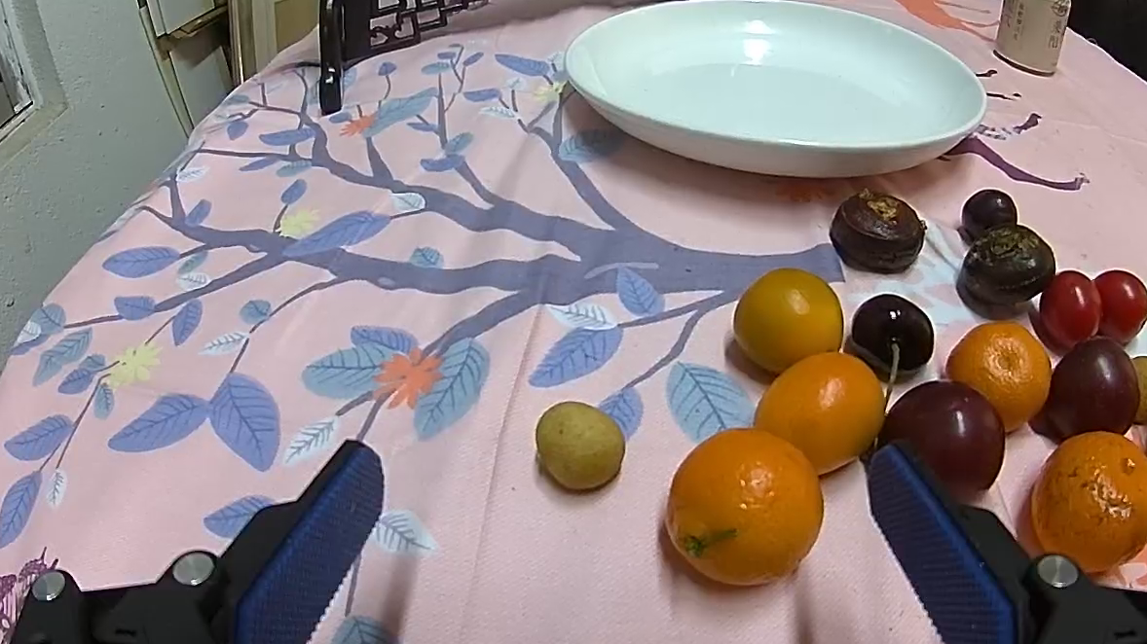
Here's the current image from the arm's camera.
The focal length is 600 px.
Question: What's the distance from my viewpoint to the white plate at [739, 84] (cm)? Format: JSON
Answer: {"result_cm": 36.7}

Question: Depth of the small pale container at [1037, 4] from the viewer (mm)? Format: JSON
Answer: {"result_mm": 389}

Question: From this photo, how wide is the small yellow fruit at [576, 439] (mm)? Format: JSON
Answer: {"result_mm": 25}

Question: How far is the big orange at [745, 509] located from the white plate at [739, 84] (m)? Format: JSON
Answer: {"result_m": 0.300}

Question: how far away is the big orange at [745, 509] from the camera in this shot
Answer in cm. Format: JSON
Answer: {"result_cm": 12.8}

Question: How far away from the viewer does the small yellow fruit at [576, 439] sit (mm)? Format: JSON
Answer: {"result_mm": 163}

